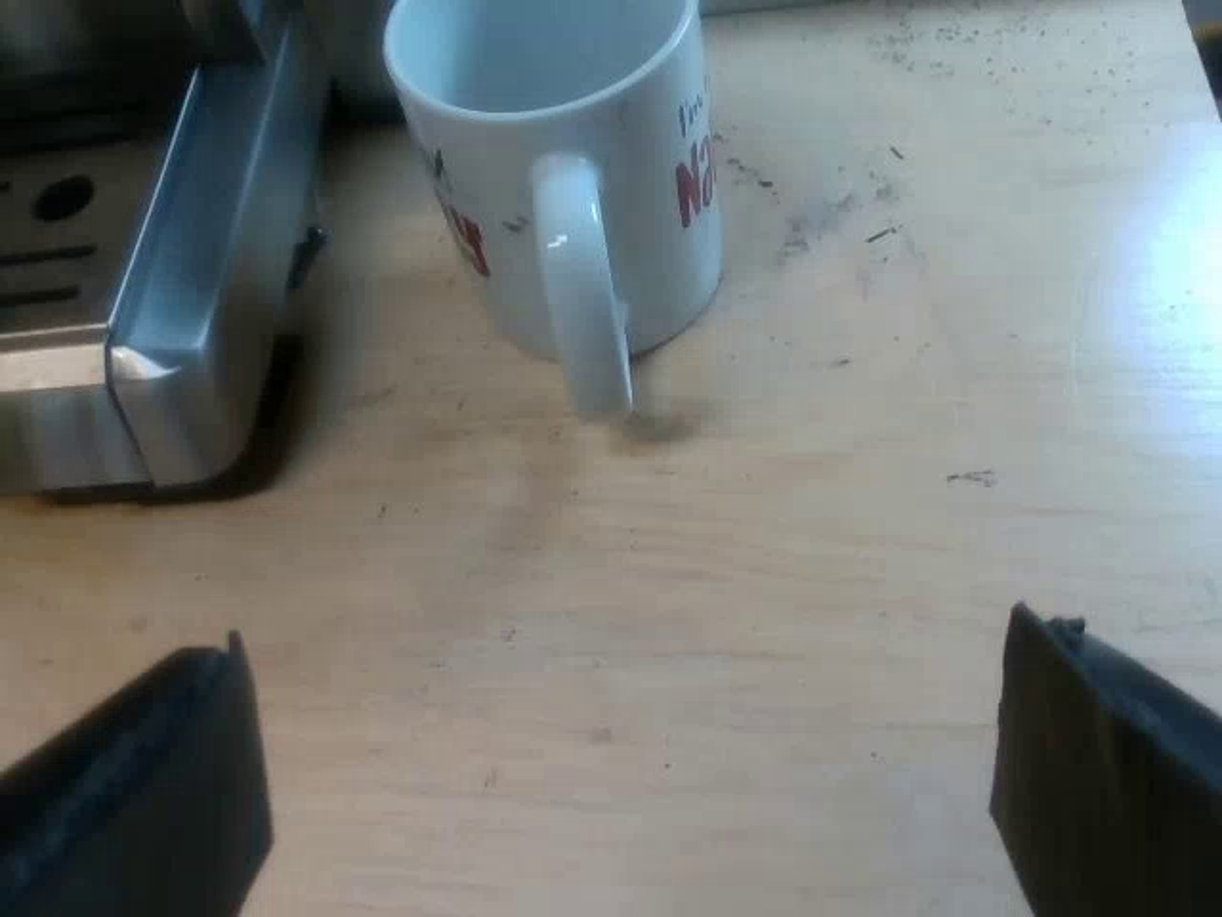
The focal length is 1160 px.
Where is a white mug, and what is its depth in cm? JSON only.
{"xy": [573, 172], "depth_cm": 28.3}
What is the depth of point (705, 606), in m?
0.305
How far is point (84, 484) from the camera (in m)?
0.338
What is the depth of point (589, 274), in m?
0.277
